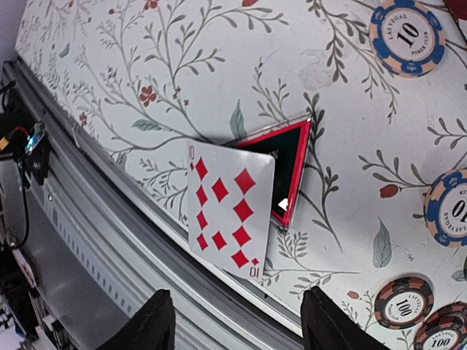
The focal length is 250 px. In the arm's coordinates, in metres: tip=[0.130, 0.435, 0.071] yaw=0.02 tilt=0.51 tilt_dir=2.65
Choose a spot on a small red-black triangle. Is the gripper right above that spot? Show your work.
Small red-black triangle: at (286, 144)
Where the gripper would land: (280, 241)
Error right in the picture: about 0.004 m
Error up in the picture: about 0.059 m
Picture right, in the arm's axes = (cos(yaw), sin(yaw)) = (cos(0.02), sin(0.02)) = (1.000, 0.020)
Picture up, in the arm's axes = (-sin(yaw), cos(yaw)) = (-0.020, 1.000)
Move = error right * picture right + error up * picture up = 0.004 * (1.000, 0.020) + 0.059 * (-0.020, 1.000) = (0.003, 0.059) m
Goal = tip + move = (0.130, 0.435) + (0.003, 0.059) = (0.133, 0.494) m
Distance to move = sqrt(0.003^2 + 0.059^2) = 0.059 m
Lined up (within 0.02 m)? 0.059 >= 0.02, so no
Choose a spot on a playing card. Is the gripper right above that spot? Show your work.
Playing card: at (230, 180)
Where the gripper would land: (280, 241)
Error right in the picture: about -0.026 m
Error up in the picture: about 0.039 m
Picture right, in the arm's axes = (cos(yaw), sin(yaw)) = (cos(0.02), sin(0.02)) = (1.000, 0.020)
Picture up, in the arm's axes = (-sin(yaw), cos(yaw)) = (-0.020, 1.000)
Move = error right * picture right + error up * picture up = -0.026 * (1.000, 0.020) + 0.039 * (-0.020, 1.000) = (-0.027, 0.038) m
Goal = tip + move = (0.130, 0.435) + (-0.027, 0.038) = (0.103, 0.473) m
Distance to move = sqrt((-0.027)^2 + 0.038^2) = 0.047 m
Lined up (within 0.02 m)? 0.047 >= 0.02, so no
